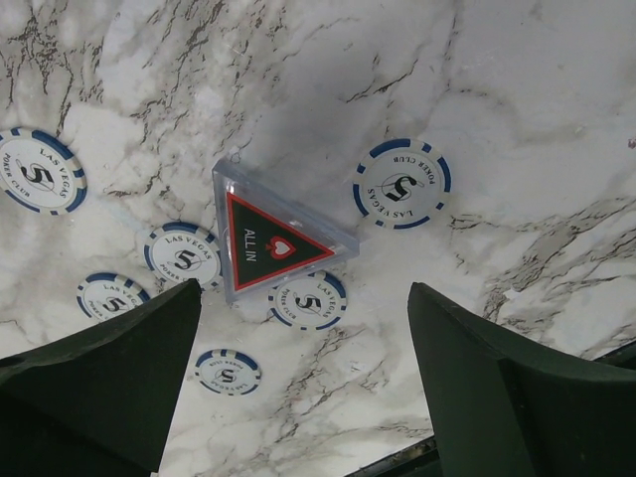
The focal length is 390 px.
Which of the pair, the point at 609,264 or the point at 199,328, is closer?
the point at 609,264

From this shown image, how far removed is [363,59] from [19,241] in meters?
0.185

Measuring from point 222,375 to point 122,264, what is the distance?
0.301ft

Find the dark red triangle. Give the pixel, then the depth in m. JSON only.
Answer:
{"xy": [268, 246], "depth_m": 0.174}

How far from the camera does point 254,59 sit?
0.140 m

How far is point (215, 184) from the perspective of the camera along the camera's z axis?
16.6 cm

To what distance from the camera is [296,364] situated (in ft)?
0.754

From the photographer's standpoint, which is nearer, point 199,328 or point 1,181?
point 1,181

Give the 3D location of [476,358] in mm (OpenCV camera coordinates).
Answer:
(35, 25, 86)

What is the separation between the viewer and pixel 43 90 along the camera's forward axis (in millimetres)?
150

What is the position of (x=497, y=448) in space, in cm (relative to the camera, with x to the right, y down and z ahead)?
(3.5, 4.1, 7.7)

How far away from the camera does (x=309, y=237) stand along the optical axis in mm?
171

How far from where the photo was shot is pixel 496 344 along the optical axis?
86mm

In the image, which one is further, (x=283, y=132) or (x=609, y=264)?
(x=609, y=264)

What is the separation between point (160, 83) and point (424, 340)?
133 mm

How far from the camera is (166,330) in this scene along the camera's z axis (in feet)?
0.388

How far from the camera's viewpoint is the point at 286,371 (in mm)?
234

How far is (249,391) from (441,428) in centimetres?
16.3
